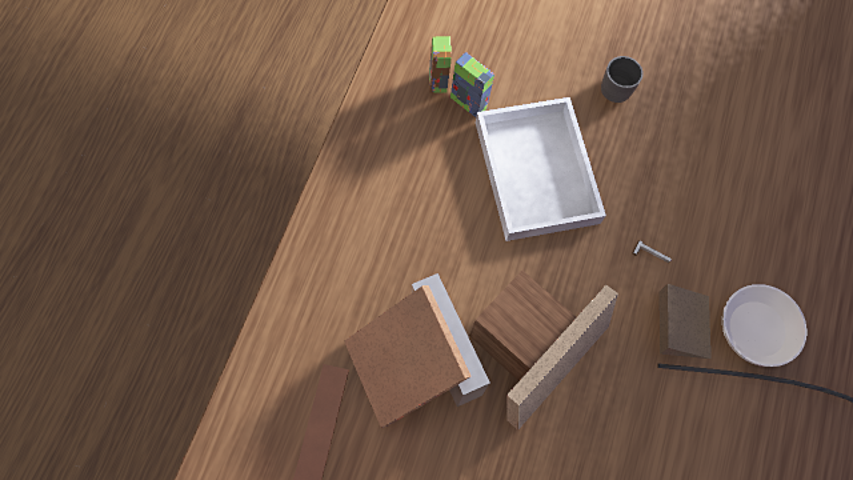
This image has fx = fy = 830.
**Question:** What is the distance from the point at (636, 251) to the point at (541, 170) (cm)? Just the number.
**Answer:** 15

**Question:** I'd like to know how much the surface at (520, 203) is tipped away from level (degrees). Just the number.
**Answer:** 0

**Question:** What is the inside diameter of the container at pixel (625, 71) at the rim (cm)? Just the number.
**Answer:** 4

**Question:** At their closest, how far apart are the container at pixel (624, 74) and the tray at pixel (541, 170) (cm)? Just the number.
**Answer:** 5

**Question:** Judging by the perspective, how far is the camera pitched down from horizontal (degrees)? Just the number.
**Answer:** 69

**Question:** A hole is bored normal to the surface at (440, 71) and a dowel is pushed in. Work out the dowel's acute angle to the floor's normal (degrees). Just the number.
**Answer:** 90

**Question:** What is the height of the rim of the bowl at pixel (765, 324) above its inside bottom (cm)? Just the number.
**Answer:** 2

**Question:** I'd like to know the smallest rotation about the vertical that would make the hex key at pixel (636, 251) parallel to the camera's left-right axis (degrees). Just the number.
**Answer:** 30

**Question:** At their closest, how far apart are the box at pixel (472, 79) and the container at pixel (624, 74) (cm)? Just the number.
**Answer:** 15

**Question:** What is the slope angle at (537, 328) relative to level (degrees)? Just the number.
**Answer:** 0

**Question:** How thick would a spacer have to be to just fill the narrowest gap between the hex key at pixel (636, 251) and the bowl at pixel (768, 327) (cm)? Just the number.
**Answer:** 8

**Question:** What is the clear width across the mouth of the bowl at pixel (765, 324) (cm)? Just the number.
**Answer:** 9

